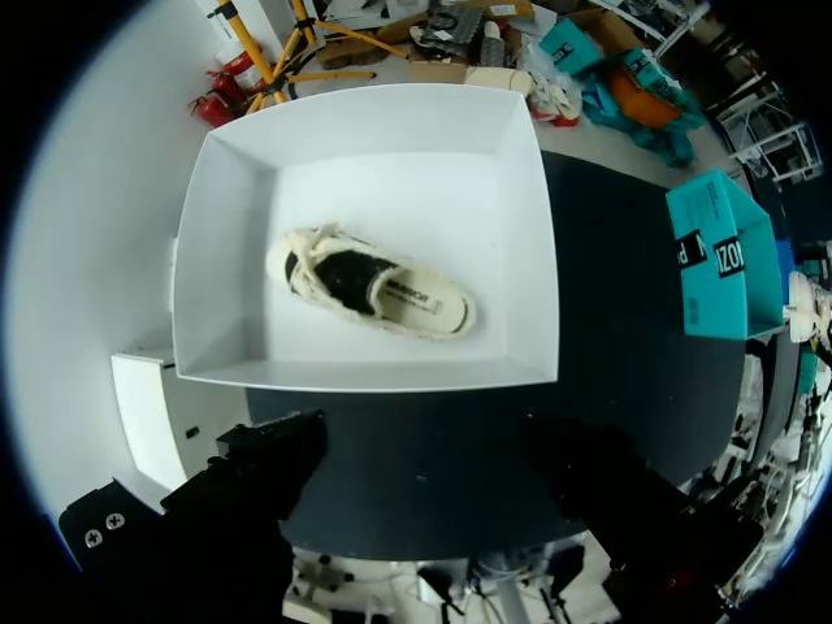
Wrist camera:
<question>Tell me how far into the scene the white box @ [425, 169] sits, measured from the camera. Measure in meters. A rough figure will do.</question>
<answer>0.34 m, roughly.</answer>
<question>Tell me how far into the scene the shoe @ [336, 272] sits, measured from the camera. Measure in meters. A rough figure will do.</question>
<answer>0.28 m, roughly.</answer>
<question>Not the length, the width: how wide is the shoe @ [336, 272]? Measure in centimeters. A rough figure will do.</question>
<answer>Something like 8 cm.</answer>
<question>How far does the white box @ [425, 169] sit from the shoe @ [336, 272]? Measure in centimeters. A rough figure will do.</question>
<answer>The distance is about 19 cm.</answer>
